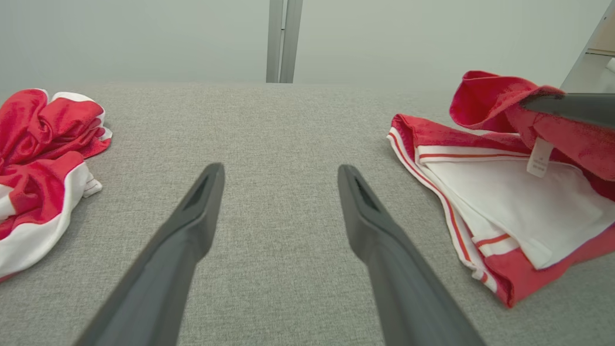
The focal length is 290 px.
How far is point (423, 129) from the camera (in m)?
0.29
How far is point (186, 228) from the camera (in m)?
0.08
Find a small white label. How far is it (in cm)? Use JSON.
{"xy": [539, 158], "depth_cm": 24.1}
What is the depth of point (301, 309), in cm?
18.0
